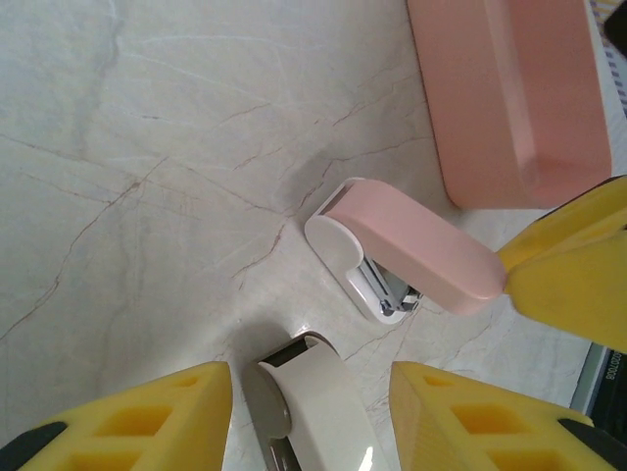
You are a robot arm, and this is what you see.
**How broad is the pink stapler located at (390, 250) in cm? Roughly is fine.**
~7 cm

